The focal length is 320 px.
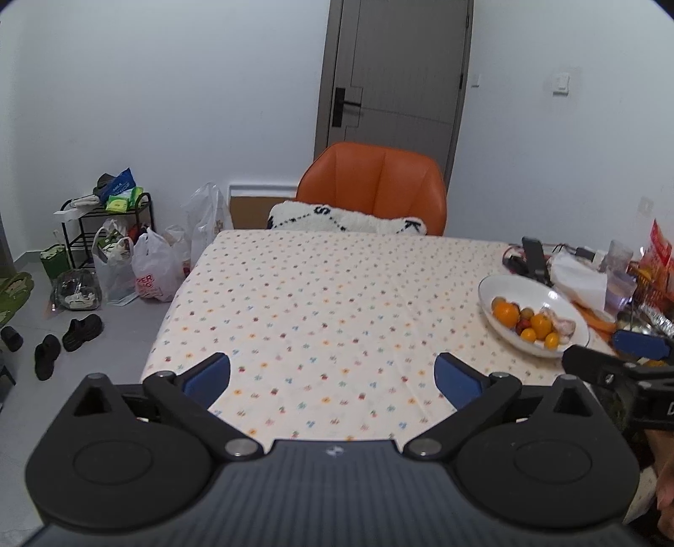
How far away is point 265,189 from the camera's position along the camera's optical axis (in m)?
1.766

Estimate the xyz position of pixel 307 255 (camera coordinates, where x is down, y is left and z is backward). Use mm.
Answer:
(-50, 50, -569)

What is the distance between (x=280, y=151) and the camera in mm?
1679

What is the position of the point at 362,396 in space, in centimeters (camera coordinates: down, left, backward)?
(11.8, -2.8, -30.8)

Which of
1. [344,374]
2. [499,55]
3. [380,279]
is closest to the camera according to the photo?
[344,374]

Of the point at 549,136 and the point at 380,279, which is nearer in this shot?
the point at 380,279

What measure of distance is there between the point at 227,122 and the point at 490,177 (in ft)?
4.851

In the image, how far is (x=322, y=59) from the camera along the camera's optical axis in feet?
4.670

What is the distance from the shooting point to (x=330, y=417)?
28.3 centimetres

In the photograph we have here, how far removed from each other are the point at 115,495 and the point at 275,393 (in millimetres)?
274

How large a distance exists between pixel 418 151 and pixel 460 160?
0.269 m

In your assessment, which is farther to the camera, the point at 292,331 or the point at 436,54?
the point at 436,54

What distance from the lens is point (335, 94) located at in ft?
5.032

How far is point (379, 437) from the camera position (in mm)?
266

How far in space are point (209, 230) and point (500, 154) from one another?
1.580 meters

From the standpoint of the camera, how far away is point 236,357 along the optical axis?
33.5 cm

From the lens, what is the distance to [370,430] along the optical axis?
0.273 meters

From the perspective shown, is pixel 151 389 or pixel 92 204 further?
pixel 92 204

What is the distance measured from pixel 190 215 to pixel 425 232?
1245 millimetres

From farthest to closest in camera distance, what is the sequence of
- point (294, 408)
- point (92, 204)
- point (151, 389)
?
point (92, 204), point (294, 408), point (151, 389)

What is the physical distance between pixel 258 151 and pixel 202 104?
1.481 feet

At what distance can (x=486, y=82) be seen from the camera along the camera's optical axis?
135.3cm

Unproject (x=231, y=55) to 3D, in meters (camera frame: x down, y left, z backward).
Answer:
(-1.255, 0.576, -1.331)
